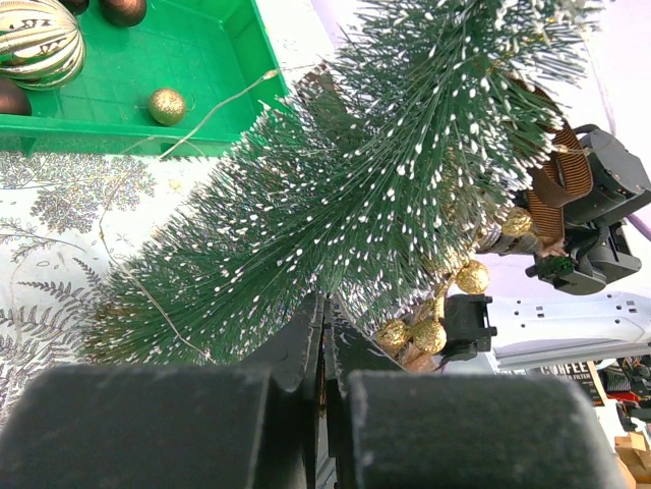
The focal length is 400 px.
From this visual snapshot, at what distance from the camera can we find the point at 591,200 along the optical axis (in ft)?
0.928

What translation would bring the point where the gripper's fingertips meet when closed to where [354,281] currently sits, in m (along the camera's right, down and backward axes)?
(0.013, -0.006, -0.012)

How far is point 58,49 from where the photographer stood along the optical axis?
12.34 inches

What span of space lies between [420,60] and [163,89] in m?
0.365

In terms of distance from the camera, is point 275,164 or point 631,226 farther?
point 631,226

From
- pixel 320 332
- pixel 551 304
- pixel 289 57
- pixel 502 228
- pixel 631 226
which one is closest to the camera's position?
pixel 320 332

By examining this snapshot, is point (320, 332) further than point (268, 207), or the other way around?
point (268, 207)

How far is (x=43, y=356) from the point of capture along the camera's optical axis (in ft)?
0.972

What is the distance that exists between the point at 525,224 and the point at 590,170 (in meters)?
0.059

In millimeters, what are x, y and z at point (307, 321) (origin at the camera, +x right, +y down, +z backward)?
(-5, 21, -113)

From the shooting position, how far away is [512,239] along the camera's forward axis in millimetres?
320

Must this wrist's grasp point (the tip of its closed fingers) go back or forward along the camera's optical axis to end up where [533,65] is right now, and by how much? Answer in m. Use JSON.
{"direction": "back", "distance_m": 0.022}

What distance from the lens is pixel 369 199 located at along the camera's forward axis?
15.2cm

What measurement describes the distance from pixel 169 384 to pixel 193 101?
0.512 metres

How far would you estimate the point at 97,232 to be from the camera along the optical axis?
0.354 m

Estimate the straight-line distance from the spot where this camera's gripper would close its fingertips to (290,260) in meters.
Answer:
0.025

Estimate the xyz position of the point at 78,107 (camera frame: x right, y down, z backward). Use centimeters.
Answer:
(-23.7, -13.5, -37.5)

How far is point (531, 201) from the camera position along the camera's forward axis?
307mm

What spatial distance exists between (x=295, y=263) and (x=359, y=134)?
0.057 metres

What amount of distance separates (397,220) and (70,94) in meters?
0.375

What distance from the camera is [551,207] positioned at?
29.8 centimetres

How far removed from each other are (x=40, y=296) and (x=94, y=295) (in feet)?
0.126

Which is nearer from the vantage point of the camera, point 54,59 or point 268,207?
point 268,207

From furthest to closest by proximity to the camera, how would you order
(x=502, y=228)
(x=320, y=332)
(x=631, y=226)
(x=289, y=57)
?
(x=289, y=57), (x=631, y=226), (x=502, y=228), (x=320, y=332)

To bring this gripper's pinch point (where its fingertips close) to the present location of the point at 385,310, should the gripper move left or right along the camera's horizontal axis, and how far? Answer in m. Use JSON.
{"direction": "right", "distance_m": 0.026}

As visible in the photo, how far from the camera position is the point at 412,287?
0.536ft

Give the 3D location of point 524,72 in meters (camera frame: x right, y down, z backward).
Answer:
(0.065, -0.058, -0.130)
